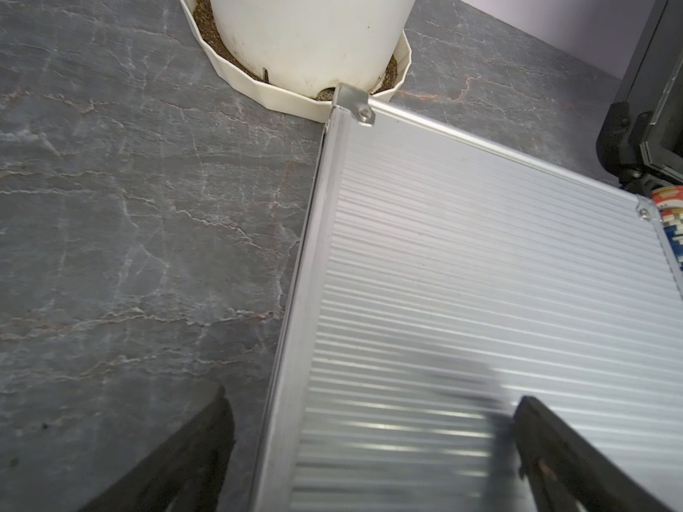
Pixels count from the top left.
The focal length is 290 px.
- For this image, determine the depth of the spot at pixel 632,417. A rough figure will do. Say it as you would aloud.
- Four inches
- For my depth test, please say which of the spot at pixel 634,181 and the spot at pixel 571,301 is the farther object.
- The spot at pixel 634,181
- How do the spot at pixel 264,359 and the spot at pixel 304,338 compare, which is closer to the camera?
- The spot at pixel 304,338
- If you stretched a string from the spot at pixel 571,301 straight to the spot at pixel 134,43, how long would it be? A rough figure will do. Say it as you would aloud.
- Eleven inches
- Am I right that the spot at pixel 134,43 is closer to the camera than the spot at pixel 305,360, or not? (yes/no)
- No
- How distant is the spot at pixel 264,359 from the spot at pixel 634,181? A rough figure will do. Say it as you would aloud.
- Eleven inches
